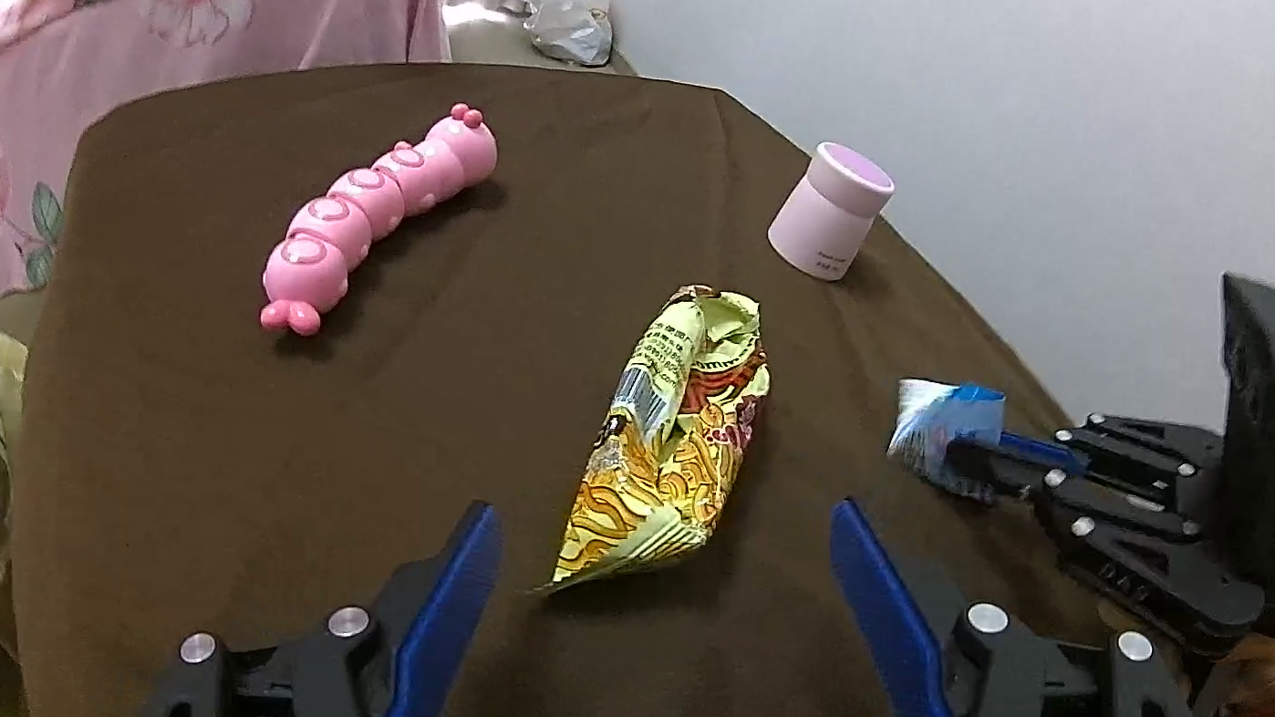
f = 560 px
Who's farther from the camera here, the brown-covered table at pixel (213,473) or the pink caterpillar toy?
I'd go with the pink caterpillar toy.
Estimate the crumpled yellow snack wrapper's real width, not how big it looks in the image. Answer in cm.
About 4.3 cm across.
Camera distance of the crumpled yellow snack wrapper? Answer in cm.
Close to 16.0 cm.
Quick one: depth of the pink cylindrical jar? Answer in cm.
Close to 28.7 cm.
